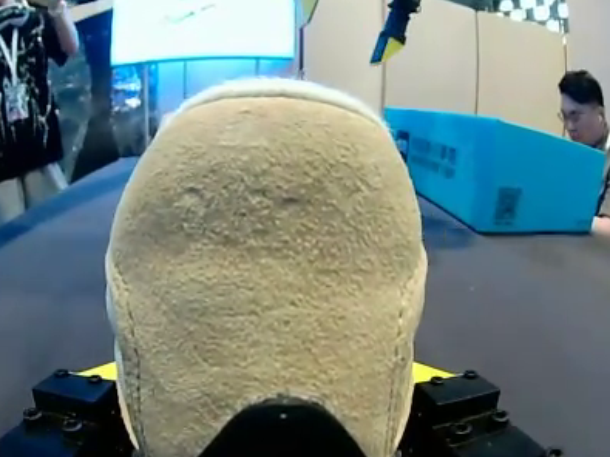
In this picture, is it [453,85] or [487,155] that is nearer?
[487,155]

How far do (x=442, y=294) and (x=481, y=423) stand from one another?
18.5 centimetres

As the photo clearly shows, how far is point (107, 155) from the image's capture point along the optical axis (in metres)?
1.921

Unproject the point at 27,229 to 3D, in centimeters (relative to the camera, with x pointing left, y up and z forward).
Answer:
(35.2, 0.2, 30.3)

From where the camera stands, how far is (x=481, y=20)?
1.927m

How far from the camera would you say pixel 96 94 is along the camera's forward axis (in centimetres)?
178.4

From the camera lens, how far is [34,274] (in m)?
0.214

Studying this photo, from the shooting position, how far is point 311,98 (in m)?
0.062

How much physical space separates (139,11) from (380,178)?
6.548 feet

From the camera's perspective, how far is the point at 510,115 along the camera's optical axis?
2169mm

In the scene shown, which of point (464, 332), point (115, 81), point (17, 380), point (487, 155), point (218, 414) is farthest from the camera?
point (115, 81)

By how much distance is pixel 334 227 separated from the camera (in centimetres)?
6.0

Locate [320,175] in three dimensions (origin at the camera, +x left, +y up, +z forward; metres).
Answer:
(-0.003, 0.010, 0.059)

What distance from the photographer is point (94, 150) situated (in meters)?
1.890

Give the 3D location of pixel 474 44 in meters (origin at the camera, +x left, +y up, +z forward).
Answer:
(-1.377, 1.438, 2.006)

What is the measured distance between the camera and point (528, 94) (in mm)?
2069

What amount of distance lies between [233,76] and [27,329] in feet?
6.472

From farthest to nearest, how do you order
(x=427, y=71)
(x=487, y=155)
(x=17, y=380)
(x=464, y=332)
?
(x=427, y=71) > (x=487, y=155) > (x=464, y=332) > (x=17, y=380)

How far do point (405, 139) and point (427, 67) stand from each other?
76.56 inches

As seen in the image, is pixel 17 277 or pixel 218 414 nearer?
pixel 218 414

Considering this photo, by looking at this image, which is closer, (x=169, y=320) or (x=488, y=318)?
(x=169, y=320)

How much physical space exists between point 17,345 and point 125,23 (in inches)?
75.55

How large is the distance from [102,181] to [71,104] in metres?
1.931
